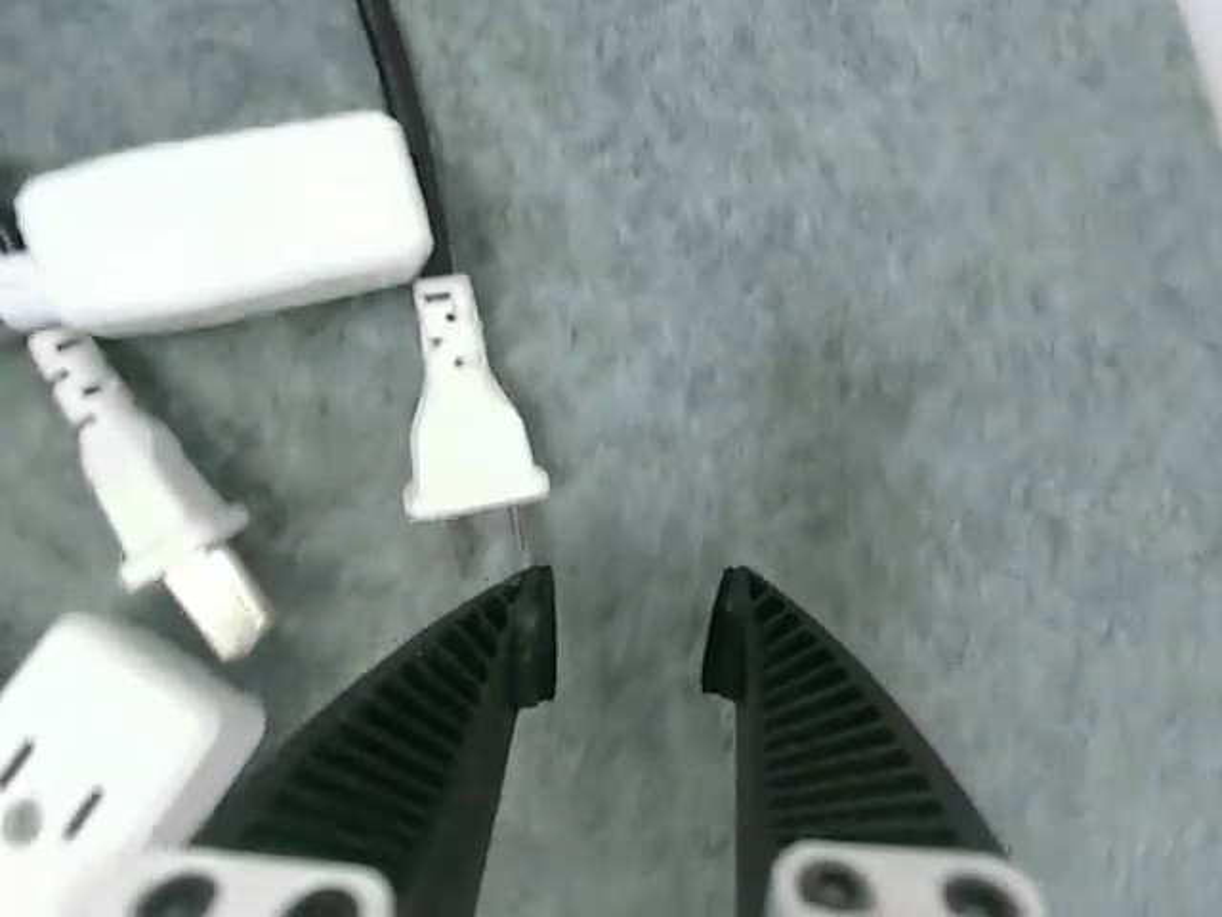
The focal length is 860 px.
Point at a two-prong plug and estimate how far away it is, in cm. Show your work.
Location: (468, 432)
Edge pixels: (431, 277), (480, 511)
Size in pixels = √((480 - 431)² + (511 - 277)²) = 239 px
Physical size ≈ 4.1 cm
Distance = focal length × physical size / size in pixels = 860 × 4.1 / 239 = 14.8 cm
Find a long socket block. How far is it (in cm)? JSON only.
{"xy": [220, 213], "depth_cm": 11.7}
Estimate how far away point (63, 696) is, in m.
0.121
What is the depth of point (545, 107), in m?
0.158
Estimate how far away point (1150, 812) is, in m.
0.240
